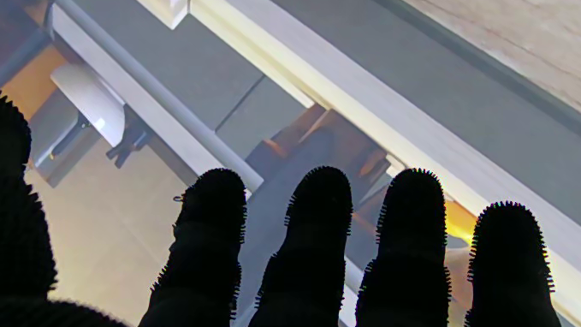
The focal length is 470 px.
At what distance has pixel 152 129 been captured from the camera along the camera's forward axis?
1.744ft

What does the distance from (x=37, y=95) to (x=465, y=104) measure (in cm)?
51.5

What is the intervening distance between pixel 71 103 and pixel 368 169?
1.229ft

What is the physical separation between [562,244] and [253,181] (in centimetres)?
28.5

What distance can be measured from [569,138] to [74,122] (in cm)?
53.6

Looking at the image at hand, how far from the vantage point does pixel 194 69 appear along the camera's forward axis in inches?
21.03

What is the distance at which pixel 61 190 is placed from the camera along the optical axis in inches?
21.49

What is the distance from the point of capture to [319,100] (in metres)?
0.489

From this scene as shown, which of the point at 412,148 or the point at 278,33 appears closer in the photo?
the point at 412,148

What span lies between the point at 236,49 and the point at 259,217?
193mm

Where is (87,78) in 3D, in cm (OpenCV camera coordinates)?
(-25.5, -10.7, 57.1)

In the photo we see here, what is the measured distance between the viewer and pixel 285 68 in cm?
50.6

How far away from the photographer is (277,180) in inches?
18.87

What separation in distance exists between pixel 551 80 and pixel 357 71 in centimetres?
17.7

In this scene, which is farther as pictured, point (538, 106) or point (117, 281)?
point (117, 281)

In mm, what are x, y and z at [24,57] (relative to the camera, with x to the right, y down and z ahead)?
(-359, -142, 606)

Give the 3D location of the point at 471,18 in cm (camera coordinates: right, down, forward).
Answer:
(15.8, -12.7, 40.7)

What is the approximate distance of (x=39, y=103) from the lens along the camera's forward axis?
1.912 ft

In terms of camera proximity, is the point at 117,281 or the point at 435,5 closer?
the point at 435,5

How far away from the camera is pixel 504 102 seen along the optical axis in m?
0.452

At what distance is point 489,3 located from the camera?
14.13 inches
